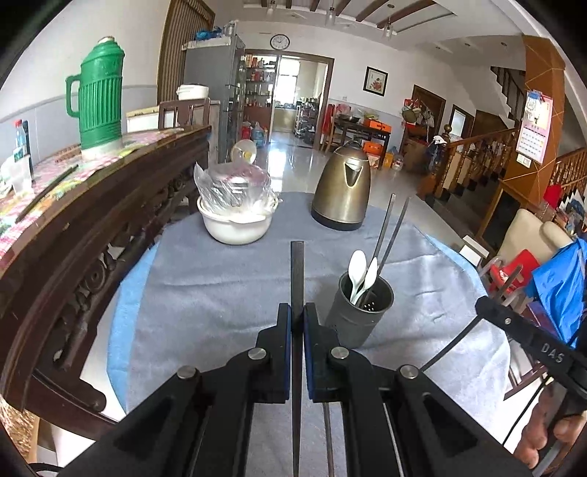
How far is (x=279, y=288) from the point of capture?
405 mm

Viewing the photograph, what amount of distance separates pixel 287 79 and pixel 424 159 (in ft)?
10.781

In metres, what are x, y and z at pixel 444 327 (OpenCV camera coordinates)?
(0.310, 0.153, 0.365)

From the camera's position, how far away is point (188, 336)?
11.69 inches

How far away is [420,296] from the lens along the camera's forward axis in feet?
1.409

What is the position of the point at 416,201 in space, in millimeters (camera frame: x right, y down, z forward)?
(1705, -694, 2721)

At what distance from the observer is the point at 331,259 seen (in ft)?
1.622

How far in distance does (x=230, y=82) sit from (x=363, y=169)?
8.463 ft

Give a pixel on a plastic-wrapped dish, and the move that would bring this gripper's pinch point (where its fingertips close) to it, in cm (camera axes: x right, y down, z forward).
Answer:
[239, 220], offset (-10.4, -9.6, 29.3)

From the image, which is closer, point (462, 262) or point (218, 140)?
point (462, 262)

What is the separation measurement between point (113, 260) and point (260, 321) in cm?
31.2

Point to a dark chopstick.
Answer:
[297,272]

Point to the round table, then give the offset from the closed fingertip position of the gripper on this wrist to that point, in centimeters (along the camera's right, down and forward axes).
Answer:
[191,286], offset (-18.3, 2.7, 24.3)

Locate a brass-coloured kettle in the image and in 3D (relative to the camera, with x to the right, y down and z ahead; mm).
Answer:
(343, 198), at (129, -136, 552)

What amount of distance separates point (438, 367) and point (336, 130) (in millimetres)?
4469

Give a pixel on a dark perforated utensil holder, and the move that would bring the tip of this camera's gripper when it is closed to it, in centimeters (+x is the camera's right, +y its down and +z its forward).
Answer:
(358, 319), offset (8.5, 5.3, 14.4)

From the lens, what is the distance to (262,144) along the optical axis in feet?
12.401

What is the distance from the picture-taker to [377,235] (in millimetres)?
612

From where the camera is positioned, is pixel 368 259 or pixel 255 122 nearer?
pixel 368 259

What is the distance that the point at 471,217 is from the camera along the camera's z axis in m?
2.116

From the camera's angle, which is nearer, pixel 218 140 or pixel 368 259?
pixel 368 259

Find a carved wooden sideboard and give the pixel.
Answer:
[92, 228]

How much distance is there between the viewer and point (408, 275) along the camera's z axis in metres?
0.483
